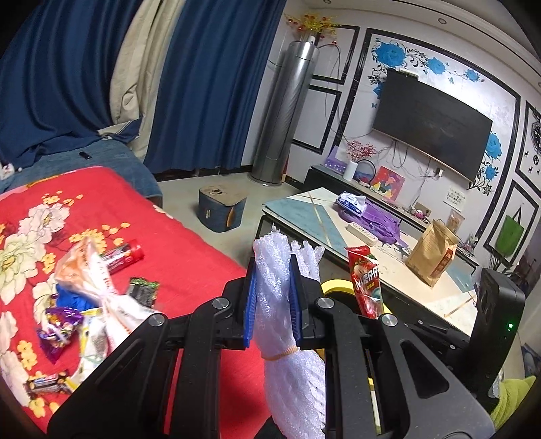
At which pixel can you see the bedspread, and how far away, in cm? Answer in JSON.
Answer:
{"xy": [189, 243], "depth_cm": 34.6}

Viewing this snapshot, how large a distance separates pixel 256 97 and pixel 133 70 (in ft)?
4.450

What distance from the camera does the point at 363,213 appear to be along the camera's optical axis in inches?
41.62

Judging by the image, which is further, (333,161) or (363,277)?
(333,161)

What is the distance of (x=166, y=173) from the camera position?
1.836m

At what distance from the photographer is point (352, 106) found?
1955 millimetres

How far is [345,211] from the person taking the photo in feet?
3.505

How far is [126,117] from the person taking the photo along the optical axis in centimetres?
110.4

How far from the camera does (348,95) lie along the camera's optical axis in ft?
6.373

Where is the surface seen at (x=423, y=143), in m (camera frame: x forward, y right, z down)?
(1.526, 1.477, -0.690)

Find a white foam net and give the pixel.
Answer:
[274,287]

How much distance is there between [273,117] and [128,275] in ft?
7.409

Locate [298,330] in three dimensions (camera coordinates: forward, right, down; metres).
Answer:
(0.066, 0.010, 0.042)

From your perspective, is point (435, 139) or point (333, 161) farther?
point (333, 161)

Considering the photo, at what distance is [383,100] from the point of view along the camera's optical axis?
1.659 metres

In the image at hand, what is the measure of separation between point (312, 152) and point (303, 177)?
0.337 m

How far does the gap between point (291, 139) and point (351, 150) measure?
0.739 metres

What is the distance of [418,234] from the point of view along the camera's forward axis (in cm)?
146.9

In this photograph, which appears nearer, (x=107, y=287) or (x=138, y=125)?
(x=107, y=287)
